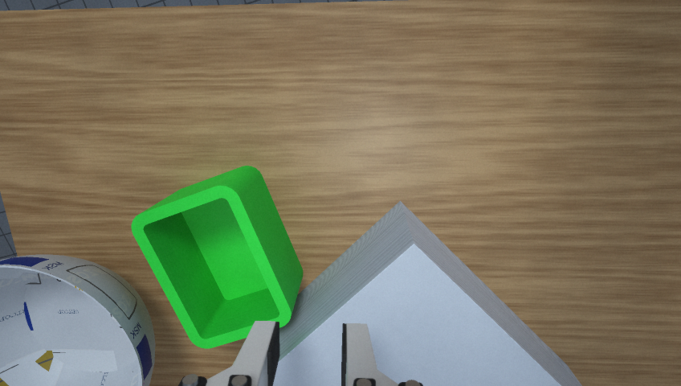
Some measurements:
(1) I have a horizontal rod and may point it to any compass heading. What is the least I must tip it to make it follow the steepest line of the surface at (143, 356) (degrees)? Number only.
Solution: 85
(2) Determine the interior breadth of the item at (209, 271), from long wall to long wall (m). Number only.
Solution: 0.051
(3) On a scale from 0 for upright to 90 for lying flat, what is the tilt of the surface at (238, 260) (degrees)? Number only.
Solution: 90
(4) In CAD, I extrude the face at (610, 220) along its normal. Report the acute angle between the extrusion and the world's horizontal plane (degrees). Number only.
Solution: 90
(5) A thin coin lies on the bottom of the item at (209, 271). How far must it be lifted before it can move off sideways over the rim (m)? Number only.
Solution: 0.042
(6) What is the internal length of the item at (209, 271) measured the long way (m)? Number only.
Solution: 0.075
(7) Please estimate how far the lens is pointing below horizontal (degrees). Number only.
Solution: 74
